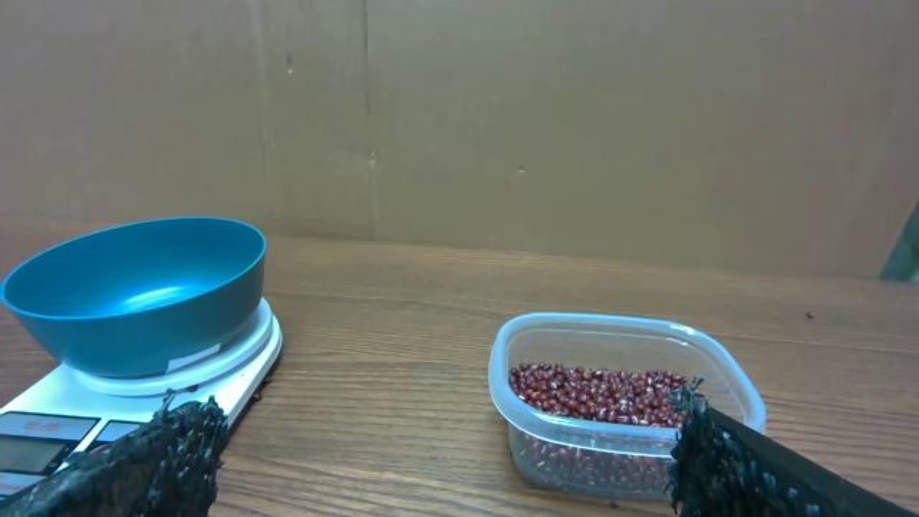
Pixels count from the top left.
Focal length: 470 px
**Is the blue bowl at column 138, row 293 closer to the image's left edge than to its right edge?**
yes

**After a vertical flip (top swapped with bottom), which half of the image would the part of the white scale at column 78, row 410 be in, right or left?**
left

